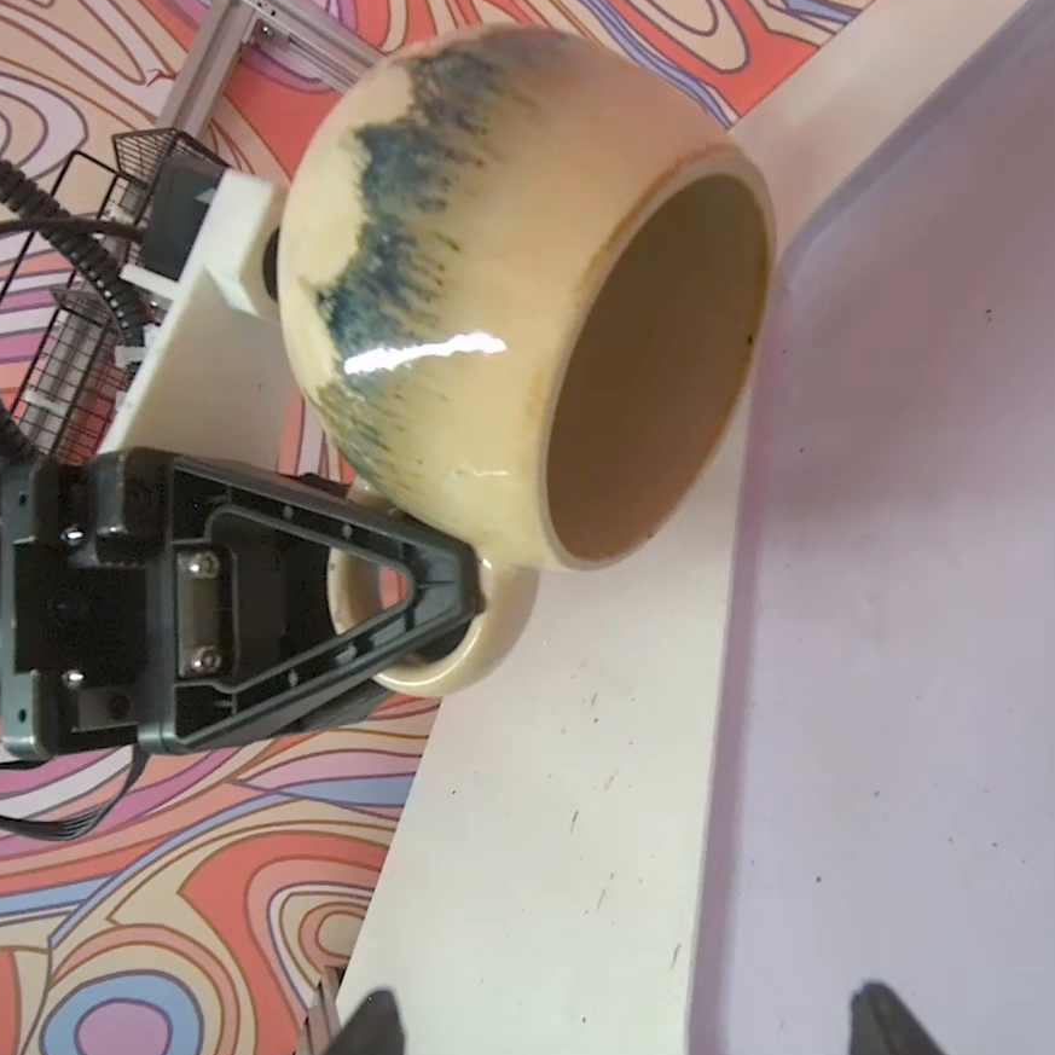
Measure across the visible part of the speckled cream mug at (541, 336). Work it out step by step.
Actual size ≈ 10.2 cm
Edges: (311, 402), (769, 272)
Apparent size = sqrt((769 - 311)^2 + (402 - 272)^2) = 476 px
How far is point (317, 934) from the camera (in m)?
0.743
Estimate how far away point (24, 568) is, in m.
0.186
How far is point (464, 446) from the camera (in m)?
0.149
